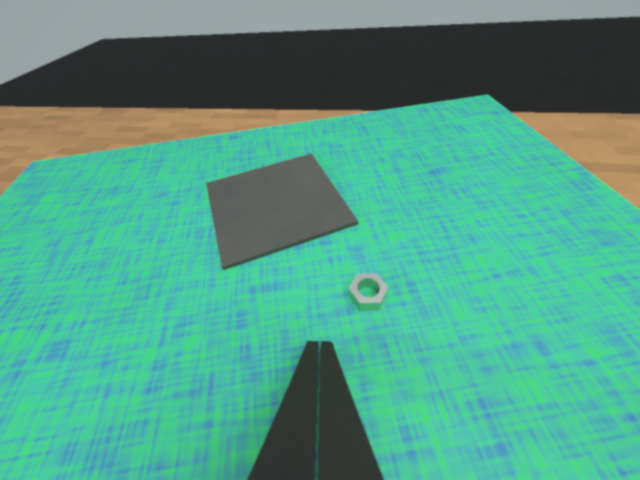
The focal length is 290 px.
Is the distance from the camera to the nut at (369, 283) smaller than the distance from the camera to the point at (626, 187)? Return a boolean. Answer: True
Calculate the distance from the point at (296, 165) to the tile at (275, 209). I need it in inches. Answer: About 1.9 inches
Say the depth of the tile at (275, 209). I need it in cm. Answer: About 18.4 centimetres
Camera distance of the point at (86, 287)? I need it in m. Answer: About 0.159 metres
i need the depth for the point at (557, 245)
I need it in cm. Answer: About 15.3 centimetres
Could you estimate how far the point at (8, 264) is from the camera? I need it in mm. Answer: About 176 millimetres
